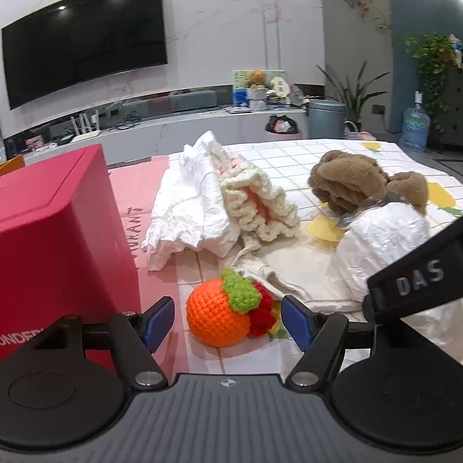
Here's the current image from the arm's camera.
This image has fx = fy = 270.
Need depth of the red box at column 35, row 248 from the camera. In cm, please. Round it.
9cm

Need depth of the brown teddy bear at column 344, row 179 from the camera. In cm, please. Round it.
23cm

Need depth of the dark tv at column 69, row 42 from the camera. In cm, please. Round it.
117cm

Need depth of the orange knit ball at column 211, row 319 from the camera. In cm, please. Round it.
15cm

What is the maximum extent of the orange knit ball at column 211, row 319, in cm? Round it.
4cm

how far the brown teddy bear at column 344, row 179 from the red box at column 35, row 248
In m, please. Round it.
0.24m

